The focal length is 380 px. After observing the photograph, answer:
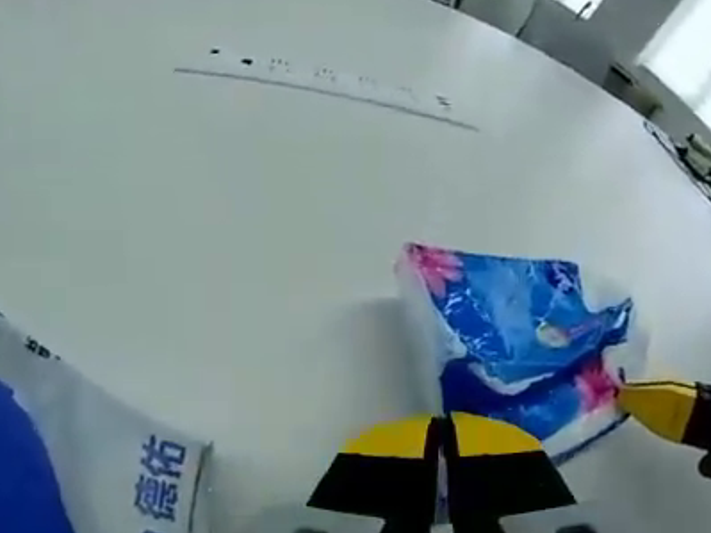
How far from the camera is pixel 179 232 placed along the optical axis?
167 mm

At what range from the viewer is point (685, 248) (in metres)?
0.391

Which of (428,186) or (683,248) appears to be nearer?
(428,186)

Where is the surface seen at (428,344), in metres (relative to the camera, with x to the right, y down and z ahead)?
(0.025, 0.028, 0.128)

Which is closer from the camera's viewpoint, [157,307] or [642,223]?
[157,307]

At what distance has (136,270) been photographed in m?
0.149

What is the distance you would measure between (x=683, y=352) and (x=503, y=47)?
0.681 m

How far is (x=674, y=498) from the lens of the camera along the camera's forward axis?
14.6cm

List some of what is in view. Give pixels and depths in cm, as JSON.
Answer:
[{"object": "white tabletop", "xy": [127, 164], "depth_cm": 17.8}]

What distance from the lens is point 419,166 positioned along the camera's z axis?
0.260 m

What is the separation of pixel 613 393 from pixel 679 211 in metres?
0.589

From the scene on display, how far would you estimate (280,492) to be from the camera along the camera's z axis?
117 millimetres

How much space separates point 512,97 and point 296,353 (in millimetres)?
458

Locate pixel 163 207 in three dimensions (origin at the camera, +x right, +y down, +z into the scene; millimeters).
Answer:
(-99, -28, 172)

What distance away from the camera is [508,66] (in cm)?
55.1

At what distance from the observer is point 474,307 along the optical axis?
137 mm

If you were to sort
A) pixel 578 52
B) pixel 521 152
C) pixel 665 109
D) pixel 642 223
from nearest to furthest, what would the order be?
1. pixel 521 152
2. pixel 642 223
3. pixel 578 52
4. pixel 665 109

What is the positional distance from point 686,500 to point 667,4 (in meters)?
2.909
